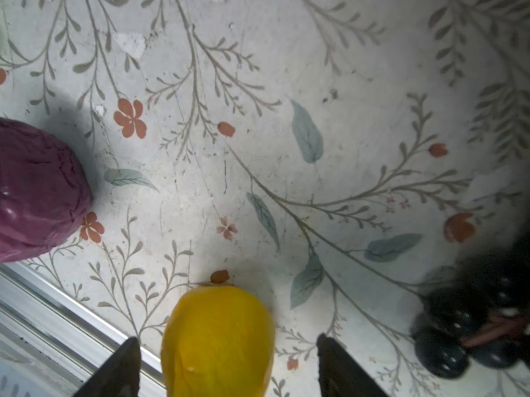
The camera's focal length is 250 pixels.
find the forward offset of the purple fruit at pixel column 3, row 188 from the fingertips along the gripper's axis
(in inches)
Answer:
Approx. 1 in.
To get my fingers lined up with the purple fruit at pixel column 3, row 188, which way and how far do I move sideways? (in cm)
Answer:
9 cm to the left.
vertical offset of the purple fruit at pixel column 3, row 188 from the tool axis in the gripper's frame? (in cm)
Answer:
5 cm up.
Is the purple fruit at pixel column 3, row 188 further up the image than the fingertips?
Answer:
Yes.
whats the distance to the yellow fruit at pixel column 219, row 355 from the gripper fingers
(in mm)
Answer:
Approx. 7 mm.
